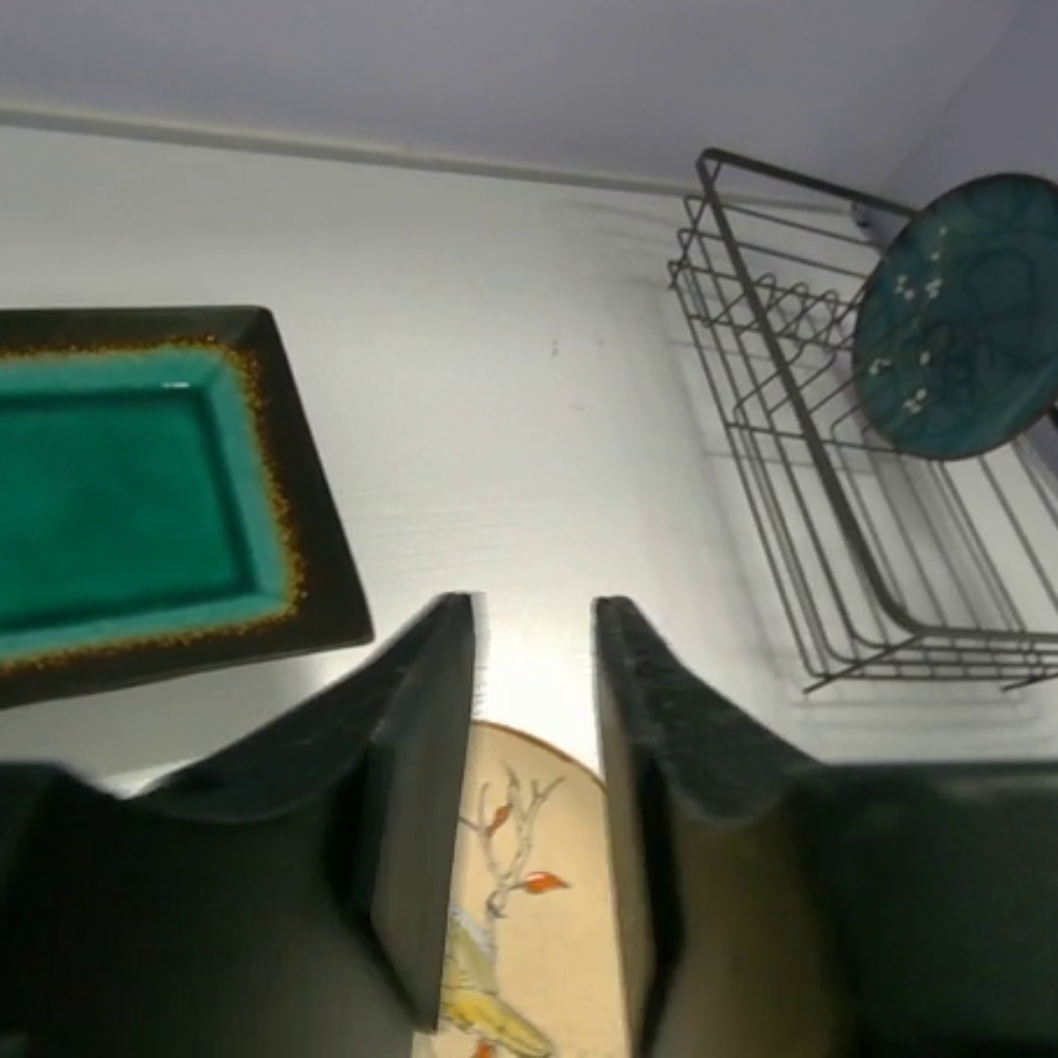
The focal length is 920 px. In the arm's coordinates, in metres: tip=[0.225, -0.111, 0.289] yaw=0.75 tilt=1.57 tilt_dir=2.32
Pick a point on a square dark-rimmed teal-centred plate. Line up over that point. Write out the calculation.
Square dark-rimmed teal-centred plate: pixel (78, 497)
Spot straight below the gripper: (278, 967)
Gap right in the image ≈ -0.119 m
Gap up in the image ≈ 0.159 m
Image right, in the arm's axes = (cos(yaw), sin(yaw)) = (cos(0.75), sin(0.75)) = (0.732, 0.682)
Image up, in the arm's axes = (-sin(yaw), cos(yaw)) = (-0.682, 0.732)
Move = gap right * image right + gap up * image up = -0.119 * (0.732, 0.682) + 0.159 * (-0.682, 0.732) = (-0.196, 0.035) m
Goal = tip + move = (0.225, -0.111) + (-0.196, 0.035) = (0.029, -0.076) m
Length of the move = sqrt((-0.196)^2 + 0.035^2) = 0.199 m
Lined up before moving (within 0.02 m)? 0.199 >= 0.02, so no
